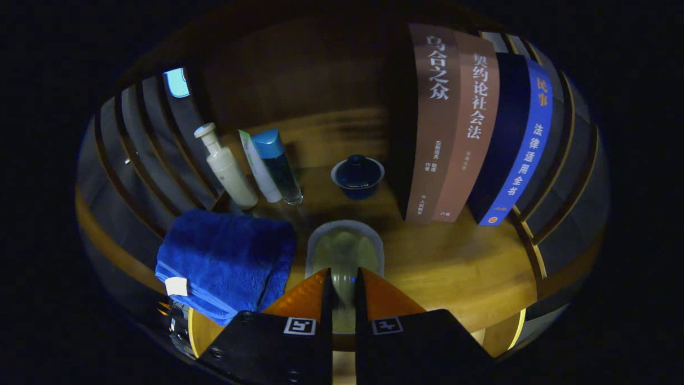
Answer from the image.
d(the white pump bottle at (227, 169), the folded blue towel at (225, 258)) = 154 millimeters.
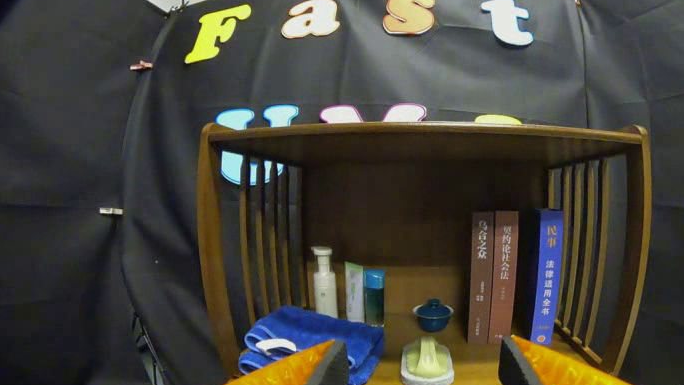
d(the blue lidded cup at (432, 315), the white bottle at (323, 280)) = 212 millimeters.
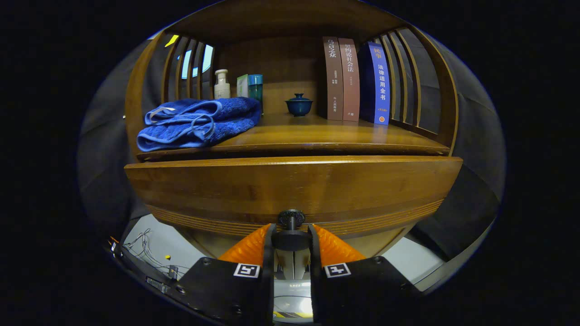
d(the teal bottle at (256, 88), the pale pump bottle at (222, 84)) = 99 millimeters.
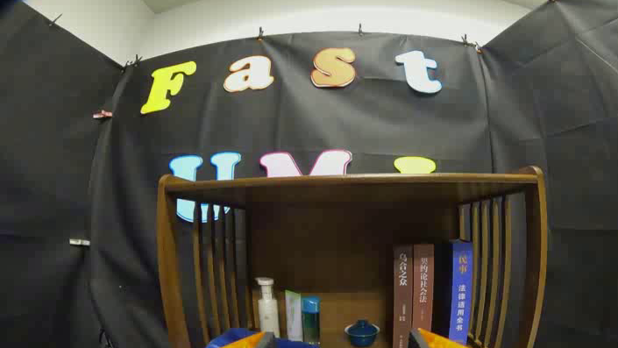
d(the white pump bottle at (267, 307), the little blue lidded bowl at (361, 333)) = 209 millimeters.
